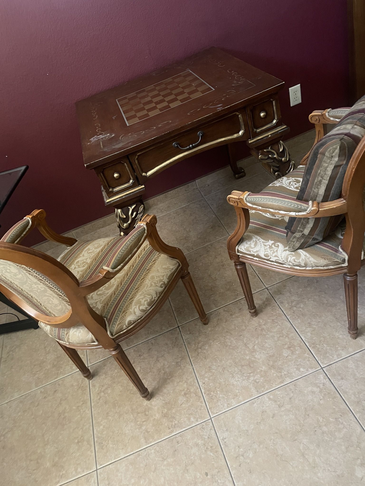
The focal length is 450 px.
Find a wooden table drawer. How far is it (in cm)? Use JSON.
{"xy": [189, 143], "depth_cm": 194.1}
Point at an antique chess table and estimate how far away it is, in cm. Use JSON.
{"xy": [179, 125], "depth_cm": 187.0}
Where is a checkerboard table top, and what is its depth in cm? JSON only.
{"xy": [166, 103], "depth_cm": 205.8}
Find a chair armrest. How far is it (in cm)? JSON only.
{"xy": [279, 211], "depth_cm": 147.7}
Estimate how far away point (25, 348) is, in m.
2.276
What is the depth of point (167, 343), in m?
2.052
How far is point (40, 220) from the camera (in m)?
1.793
